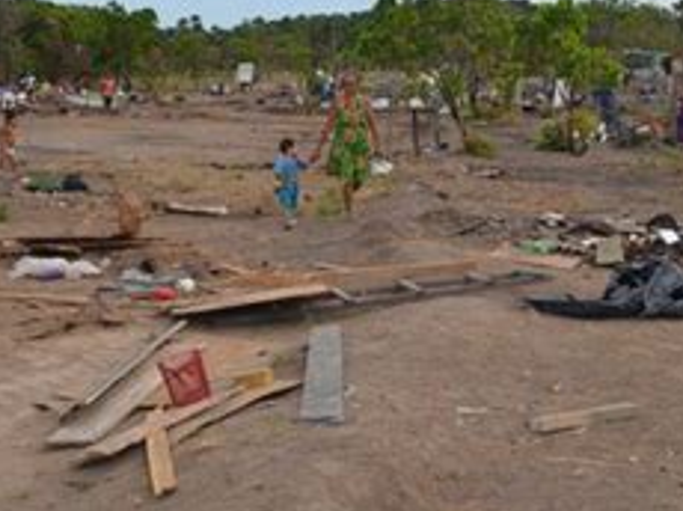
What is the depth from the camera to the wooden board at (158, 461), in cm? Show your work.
Opposite edges: (155, 425), (165, 496)
Actual span parallel to the image plane ≈ 33.8 cm
Span in pixels = √((165 - 155)² + (496 - 425)²) = 72 px
Focal length ≈ 1400 px
Depth = focal length × actual span / span in pixels = 1400 × 33.8 / 72 = 657.2 cm
